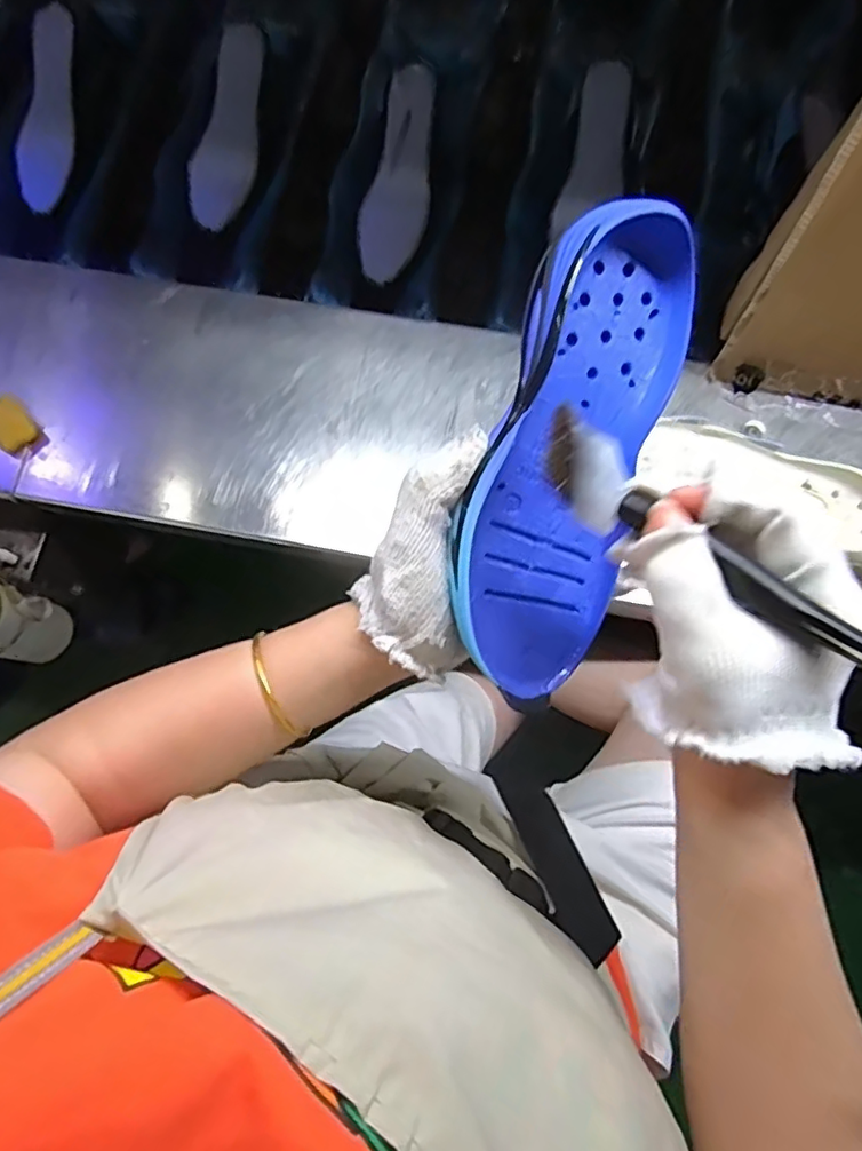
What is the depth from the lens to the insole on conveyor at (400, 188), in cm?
67.9
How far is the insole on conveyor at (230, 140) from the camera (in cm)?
70.4
